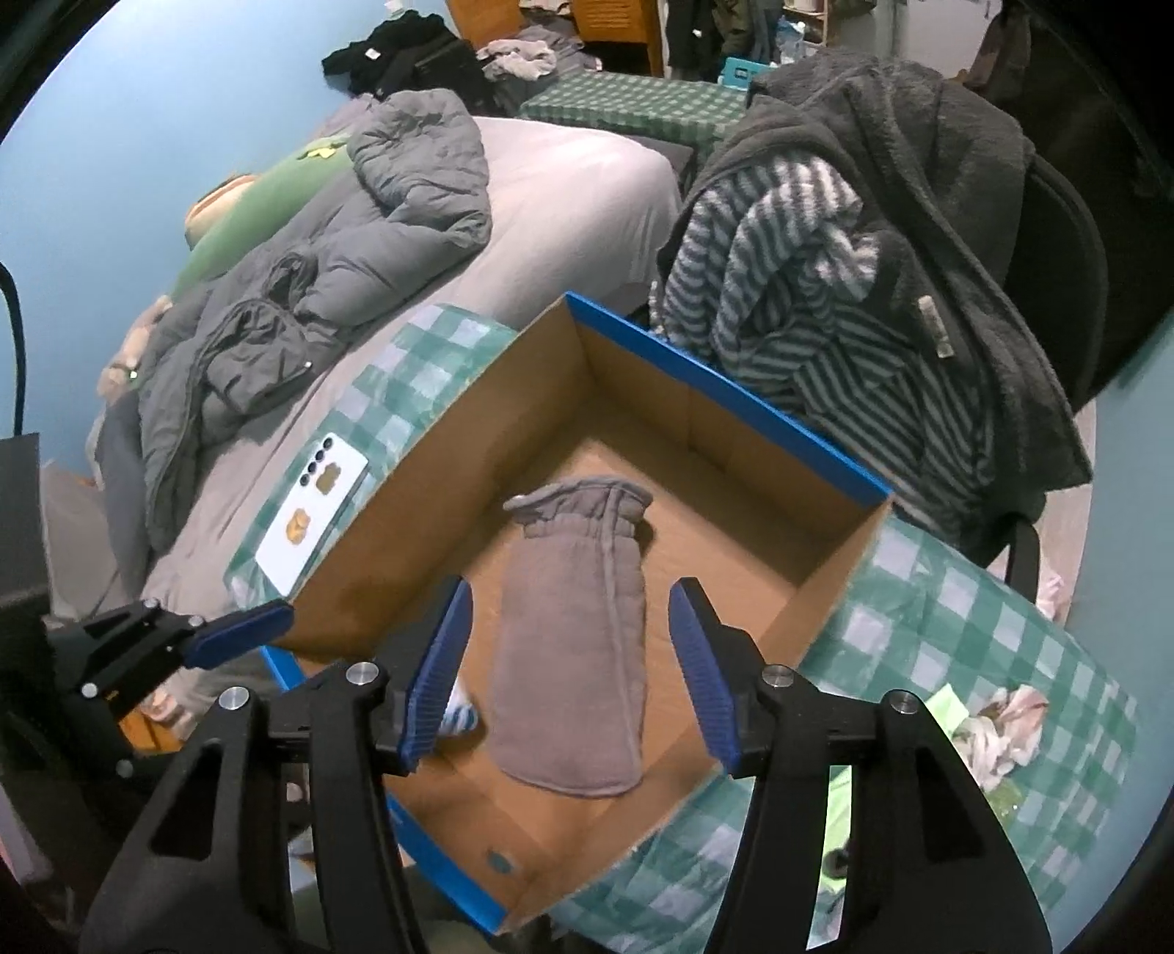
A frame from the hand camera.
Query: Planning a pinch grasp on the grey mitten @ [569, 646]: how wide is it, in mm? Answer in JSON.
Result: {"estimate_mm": 90}
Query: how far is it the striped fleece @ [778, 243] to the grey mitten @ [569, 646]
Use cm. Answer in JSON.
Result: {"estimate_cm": 35.4}
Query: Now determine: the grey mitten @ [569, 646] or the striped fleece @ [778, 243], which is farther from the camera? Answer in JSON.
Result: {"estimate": "striped fleece"}
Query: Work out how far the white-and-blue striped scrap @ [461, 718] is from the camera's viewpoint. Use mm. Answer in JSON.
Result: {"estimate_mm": 266}
